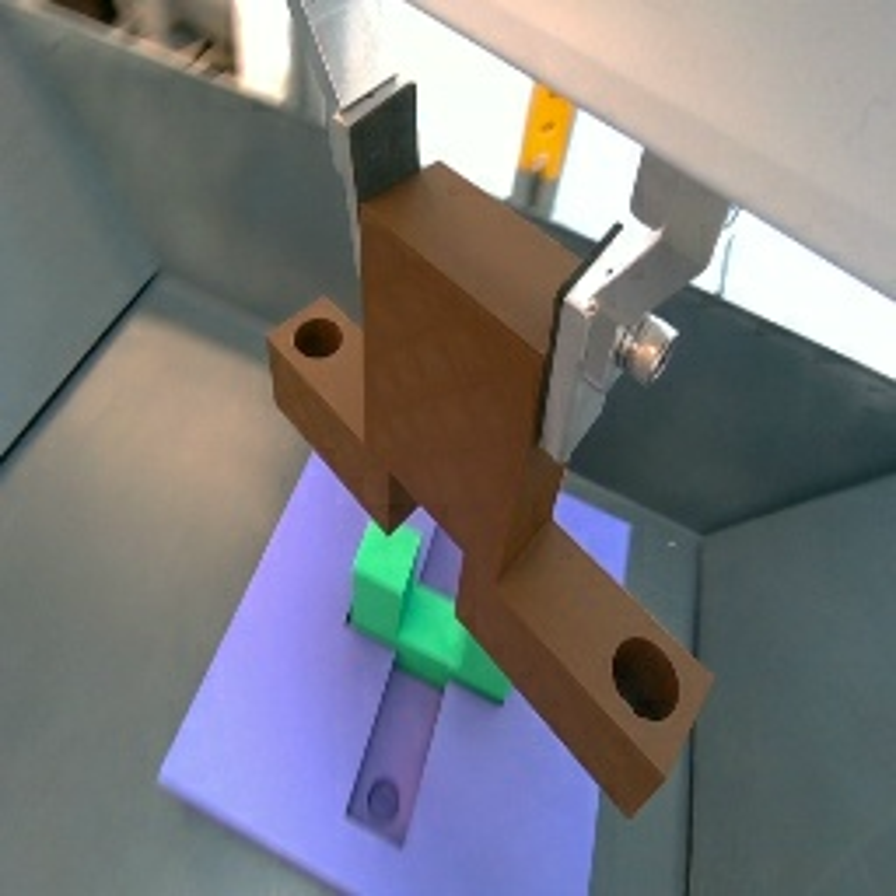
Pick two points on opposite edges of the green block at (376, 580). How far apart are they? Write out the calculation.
Physical span: about 2.9 cm
Endpoints: (355, 576), (406, 587)
Span in pixels = sqrt((406 - 355)^2 + (587 - 576)^2) = 52 px
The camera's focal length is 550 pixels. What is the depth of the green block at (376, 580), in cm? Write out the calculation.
Depth = focal length * physical span / span in pixels = 550 * 2.9 / 52 = 30.7 cm
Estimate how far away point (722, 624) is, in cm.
41.2
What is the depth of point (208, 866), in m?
0.316
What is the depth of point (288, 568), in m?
0.350
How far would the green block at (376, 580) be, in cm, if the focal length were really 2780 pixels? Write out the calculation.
Depth = focal length * physical span / span in pixels = 2780 * 2.9 / 52 = 155.0 cm
